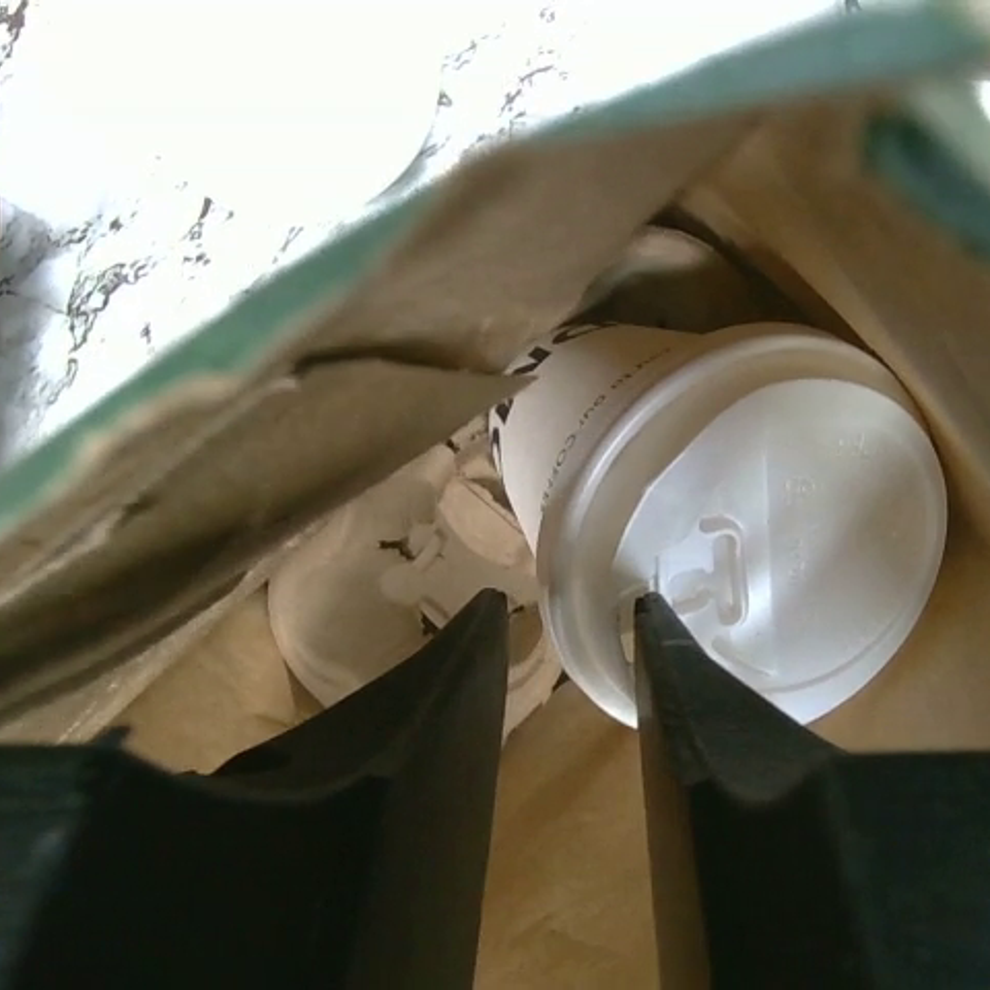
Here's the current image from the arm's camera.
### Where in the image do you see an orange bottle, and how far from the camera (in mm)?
I can't see the orange bottle here.

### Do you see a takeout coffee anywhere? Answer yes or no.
Yes

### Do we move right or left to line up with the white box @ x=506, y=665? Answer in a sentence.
I can't spot any white box.

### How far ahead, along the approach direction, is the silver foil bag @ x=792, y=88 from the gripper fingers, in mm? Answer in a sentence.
I can't tell, because I don't see any silver foil bag.

